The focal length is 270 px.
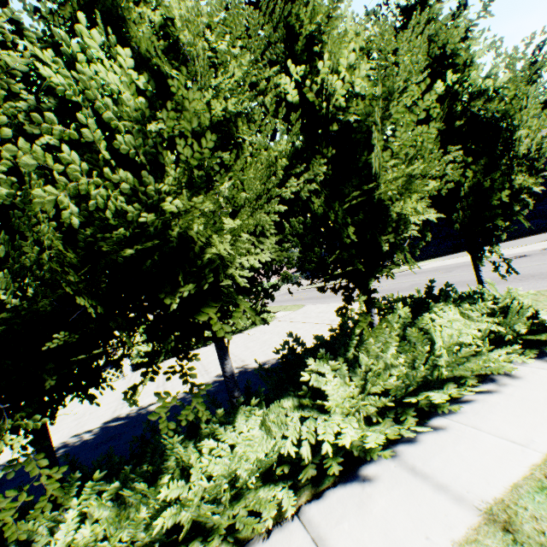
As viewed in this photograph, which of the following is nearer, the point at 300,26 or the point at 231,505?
the point at 231,505

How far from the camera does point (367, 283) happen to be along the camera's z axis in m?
3.47

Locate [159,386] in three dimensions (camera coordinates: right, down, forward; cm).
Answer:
(-401, 398, 961)

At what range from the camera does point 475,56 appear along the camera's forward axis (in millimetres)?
5297

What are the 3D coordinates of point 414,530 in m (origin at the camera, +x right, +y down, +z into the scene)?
(1.18, 2.16, 2.30)

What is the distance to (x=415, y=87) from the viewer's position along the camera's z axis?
2.94 meters

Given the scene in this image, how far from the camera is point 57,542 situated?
8.04 ft

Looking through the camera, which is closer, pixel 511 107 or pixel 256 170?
pixel 256 170

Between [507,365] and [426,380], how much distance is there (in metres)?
1.46

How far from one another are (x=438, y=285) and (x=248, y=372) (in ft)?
33.2

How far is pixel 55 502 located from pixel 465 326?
5699 millimetres

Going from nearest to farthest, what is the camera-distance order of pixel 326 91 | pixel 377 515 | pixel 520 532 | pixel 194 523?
pixel 520 532, pixel 377 515, pixel 194 523, pixel 326 91

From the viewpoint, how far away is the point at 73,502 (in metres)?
2.60

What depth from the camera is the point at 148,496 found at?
9.17 ft

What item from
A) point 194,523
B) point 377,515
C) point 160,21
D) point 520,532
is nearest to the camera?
point 520,532

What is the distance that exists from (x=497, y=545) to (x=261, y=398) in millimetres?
2411

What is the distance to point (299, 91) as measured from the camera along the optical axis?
443 cm

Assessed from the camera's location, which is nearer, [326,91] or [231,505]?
[231,505]

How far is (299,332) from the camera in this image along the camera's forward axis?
463 inches

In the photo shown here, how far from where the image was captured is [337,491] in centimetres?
292

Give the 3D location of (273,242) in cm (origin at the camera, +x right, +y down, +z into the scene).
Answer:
(0, -36, 314)

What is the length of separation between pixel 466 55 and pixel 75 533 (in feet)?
28.3

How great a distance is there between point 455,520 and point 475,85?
590 cm
